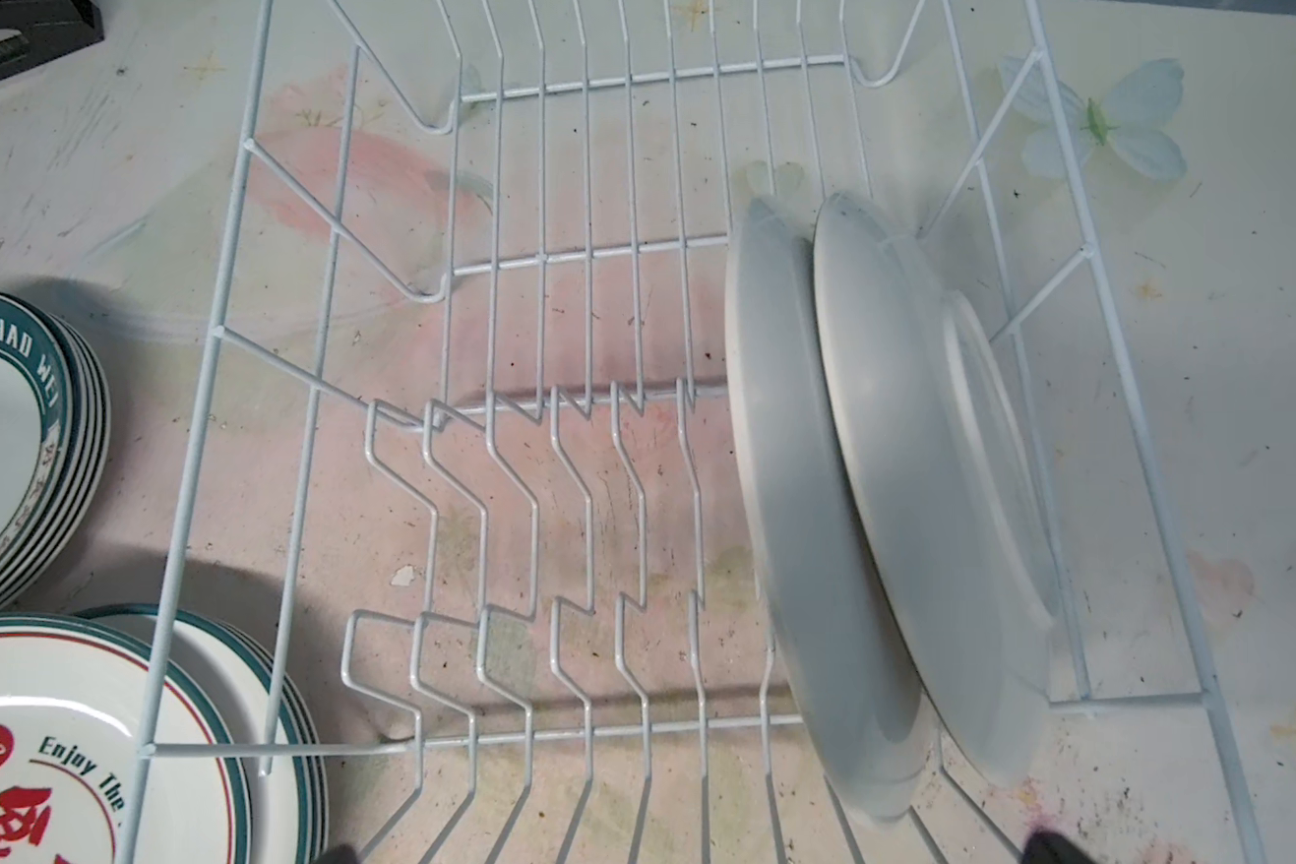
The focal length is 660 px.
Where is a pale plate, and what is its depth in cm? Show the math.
Location: (848, 665)
Edges: (733, 232), (892, 819)
Apparent size = √((892 - 733)² + (819 - 232)²) = 608 px
Real size ≈ 15.7 cm
Distance = focal length × real size / apparent size = 660 × 15.7 / 608 = 17.0 cm
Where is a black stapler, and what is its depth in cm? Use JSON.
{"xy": [9, 21], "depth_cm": 43.6}
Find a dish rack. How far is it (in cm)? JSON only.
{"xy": [645, 739], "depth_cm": 30.7}
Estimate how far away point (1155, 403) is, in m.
0.34
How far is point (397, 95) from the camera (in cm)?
41.4
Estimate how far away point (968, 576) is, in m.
0.18
